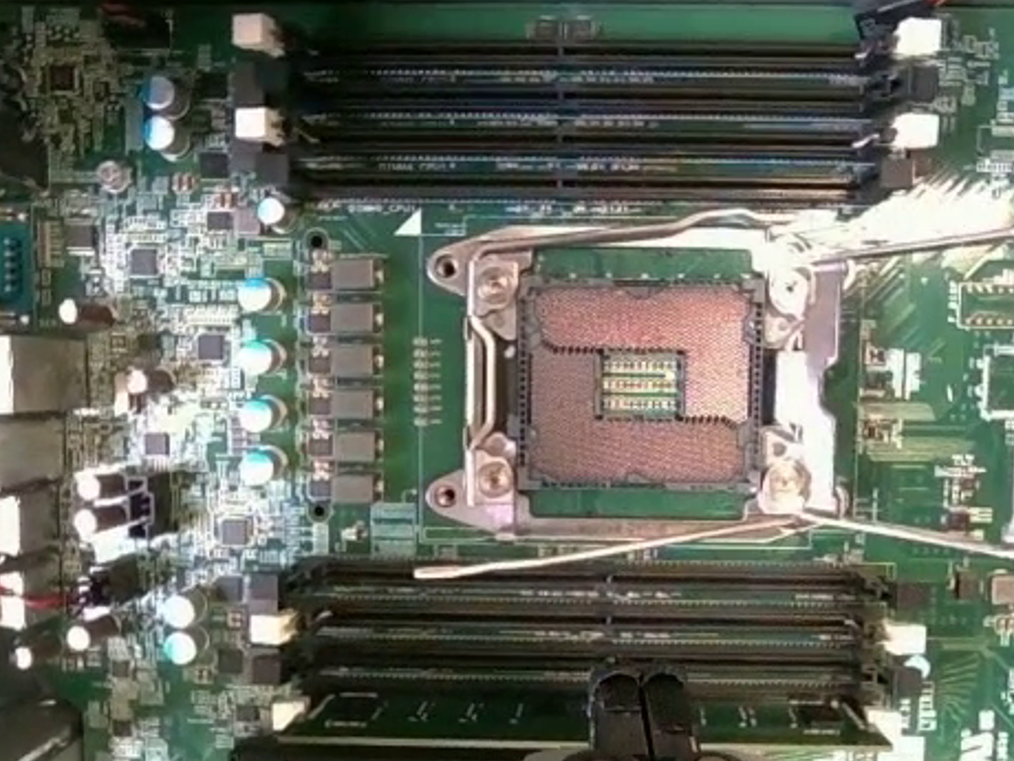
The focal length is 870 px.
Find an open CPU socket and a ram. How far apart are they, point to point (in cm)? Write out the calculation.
Open CPU socket: at (633, 382), depth ≈ 21.1 cm
Ram: at (532, 706), depth ≈ 21.2 cm
Difference in the image plane ≈ 8.3 cm
Depth difference = 21.2 − 21.1 = 0.1 cm
Total distance = √(difference in the image plane² + depth difference²) = √(8.3² + 0.1²) = 8.3 cm
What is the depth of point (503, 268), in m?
0.20
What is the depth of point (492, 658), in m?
0.21
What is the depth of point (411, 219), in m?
0.21
